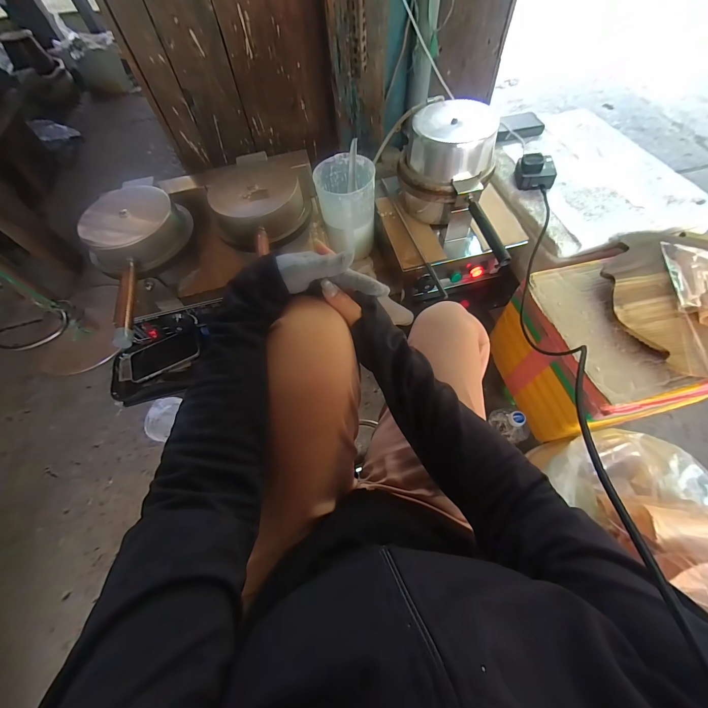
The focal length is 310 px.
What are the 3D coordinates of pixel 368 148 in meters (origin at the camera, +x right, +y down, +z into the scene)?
(0.045, -0.645, 0.977)

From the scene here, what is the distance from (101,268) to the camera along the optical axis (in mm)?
617

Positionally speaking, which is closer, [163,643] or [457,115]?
[163,643]

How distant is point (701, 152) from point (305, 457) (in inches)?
84.78

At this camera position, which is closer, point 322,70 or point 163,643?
point 163,643

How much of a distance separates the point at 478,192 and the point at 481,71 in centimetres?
69.1

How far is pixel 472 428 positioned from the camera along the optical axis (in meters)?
0.322

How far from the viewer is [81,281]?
1.252 meters

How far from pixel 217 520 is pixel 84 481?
891 millimetres

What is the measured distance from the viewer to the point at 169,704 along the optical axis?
0.154m

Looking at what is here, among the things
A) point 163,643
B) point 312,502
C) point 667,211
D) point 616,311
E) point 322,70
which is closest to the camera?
point 163,643

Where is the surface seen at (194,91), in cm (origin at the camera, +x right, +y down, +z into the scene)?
(-42.4, -69.7, 82.7)

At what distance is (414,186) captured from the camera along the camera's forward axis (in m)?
0.618

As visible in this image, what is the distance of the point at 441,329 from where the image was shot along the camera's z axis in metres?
0.496

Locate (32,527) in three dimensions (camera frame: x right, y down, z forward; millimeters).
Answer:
(-838, 452, 810)

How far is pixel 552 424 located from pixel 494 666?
1.950ft

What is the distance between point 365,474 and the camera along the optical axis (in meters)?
0.469

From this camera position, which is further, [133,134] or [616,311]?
[133,134]

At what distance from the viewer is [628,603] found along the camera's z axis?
0.627ft

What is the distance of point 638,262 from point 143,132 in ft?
7.721

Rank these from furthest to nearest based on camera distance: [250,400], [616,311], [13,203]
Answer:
[13,203], [616,311], [250,400]

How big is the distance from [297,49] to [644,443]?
1200mm

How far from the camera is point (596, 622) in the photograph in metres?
0.172
